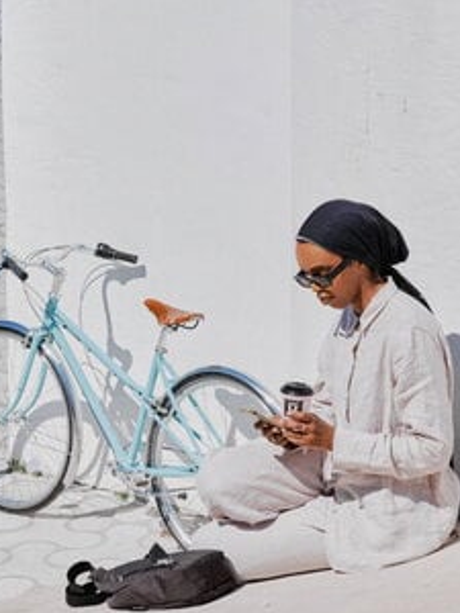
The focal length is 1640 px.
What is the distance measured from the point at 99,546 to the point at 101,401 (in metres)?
0.62

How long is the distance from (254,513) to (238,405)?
1541 mm

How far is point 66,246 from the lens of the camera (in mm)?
6487

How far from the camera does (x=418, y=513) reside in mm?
4281

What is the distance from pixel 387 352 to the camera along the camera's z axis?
4.15 meters

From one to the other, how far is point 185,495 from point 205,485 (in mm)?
1814

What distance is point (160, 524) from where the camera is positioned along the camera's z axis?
632cm

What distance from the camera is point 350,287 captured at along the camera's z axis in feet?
13.8

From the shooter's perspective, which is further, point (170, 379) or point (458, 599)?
point (170, 379)

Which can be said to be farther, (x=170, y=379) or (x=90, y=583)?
(x=170, y=379)

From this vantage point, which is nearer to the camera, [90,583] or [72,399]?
[90,583]

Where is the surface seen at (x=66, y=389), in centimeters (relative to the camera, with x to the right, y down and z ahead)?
(-63, 32, 639)

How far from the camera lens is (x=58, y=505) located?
6.61 meters

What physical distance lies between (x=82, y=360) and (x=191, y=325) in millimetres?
659

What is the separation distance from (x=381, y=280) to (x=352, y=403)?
33cm

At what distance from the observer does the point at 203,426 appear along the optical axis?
6208 millimetres

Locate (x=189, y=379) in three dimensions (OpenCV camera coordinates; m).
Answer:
(-0.15, 0.26, 5.90)

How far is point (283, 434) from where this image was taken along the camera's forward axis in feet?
13.6

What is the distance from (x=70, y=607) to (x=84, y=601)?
0.05 meters

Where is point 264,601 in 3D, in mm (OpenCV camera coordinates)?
(88, 752, 4225)

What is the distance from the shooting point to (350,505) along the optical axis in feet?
14.2
